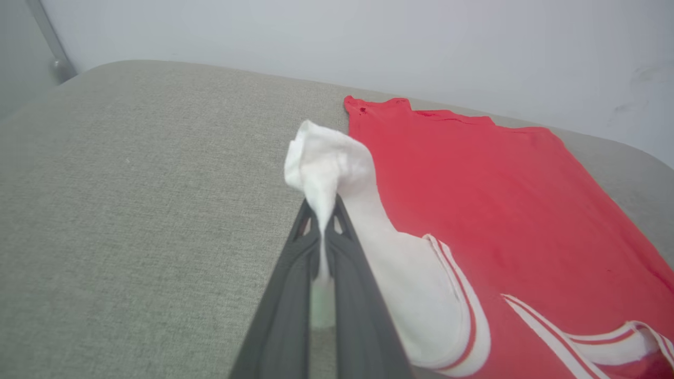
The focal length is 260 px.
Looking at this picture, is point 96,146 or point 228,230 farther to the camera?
point 96,146

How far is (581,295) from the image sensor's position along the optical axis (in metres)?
0.216

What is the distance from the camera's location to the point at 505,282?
215 mm

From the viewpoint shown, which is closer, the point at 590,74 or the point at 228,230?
the point at 228,230

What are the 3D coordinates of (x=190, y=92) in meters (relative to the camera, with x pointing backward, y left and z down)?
(-0.345, 0.197, -0.119)

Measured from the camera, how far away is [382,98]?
1.441 ft

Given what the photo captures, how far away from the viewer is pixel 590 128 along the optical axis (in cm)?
68.2

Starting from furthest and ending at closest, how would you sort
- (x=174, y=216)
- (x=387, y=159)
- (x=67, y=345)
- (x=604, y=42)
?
(x=604, y=42) > (x=387, y=159) > (x=174, y=216) > (x=67, y=345)

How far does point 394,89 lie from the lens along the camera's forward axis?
0.621m

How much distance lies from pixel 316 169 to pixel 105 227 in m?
0.202

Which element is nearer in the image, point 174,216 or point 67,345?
point 67,345

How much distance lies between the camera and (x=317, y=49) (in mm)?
567

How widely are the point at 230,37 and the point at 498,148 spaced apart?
0.569 meters

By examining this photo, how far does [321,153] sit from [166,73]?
0.416 metres

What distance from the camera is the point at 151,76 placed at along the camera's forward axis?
37.2 cm

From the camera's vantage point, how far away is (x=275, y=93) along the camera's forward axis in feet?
1.255

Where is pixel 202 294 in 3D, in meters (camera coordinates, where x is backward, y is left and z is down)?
(-0.173, 0.091, 0.078)

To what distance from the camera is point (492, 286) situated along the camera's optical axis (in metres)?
0.211

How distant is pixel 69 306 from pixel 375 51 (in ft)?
1.997

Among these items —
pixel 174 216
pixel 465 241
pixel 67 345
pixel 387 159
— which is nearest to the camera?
pixel 67 345

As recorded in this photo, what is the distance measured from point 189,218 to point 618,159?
645 millimetres

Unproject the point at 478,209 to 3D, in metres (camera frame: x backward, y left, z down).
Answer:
(-0.267, -0.149, 0.030)

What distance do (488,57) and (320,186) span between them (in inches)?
25.86
